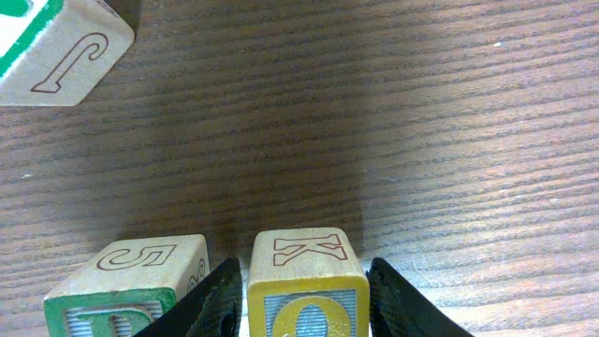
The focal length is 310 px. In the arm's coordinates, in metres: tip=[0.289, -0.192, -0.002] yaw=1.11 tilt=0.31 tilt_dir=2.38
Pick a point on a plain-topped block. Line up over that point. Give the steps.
Plain-topped block: pixel (65, 36)
Going straight down, the gripper lands at: (298, 276)
Error right in the picture ~ -0.051 m
Error up in the picture ~ 0.065 m
Picture right, in the arm's axes = (cos(yaw), sin(yaw)) = (cos(1.11), sin(1.11)) = (0.445, 0.896)
Picture up, in the arm's axes = (-sin(yaw), cos(yaw)) = (-0.896, 0.445)
Move = error right * picture right + error up * picture up = -0.051 * (0.445, 0.896) + 0.065 * (-0.896, 0.445) = (-0.081, -0.017) m
Goal = tip + move = (0.289, -0.192) + (-0.081, -0.017) = (0.208, -0.209) m
Distance to move = sqrt((-0.081)**2 + (-0.017)**2) = 0.083 m
Lined up before moving (within 0.02 m)? 0.083 >= 0.02, so no
